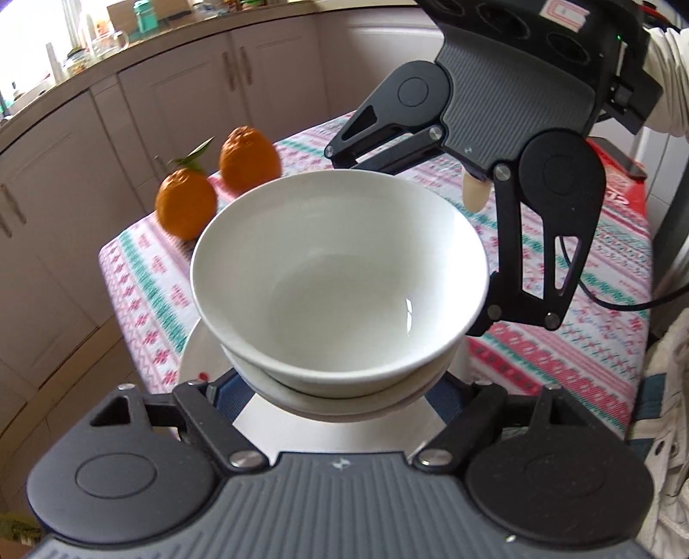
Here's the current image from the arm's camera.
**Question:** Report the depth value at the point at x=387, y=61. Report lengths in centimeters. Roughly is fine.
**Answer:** 87cm

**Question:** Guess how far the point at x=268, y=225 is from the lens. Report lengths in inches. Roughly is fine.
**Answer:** 6in

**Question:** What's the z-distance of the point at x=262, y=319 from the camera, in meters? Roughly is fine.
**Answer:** 0.14m

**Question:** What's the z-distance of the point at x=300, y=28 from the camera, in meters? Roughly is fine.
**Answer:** 0.87m

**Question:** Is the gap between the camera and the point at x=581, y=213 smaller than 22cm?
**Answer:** yes

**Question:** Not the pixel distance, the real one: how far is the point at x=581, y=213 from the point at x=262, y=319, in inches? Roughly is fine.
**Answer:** 6in

